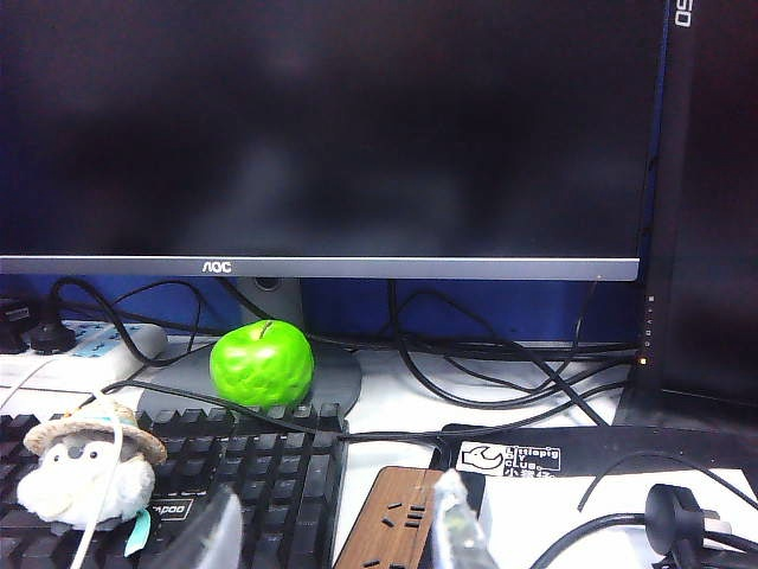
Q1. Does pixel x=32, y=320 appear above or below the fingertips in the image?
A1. above

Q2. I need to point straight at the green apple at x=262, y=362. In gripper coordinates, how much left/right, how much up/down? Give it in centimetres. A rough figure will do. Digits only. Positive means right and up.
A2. (-9, -18)

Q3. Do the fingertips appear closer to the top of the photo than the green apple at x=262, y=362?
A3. no

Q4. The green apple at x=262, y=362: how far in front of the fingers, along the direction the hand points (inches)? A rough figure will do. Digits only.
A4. 10

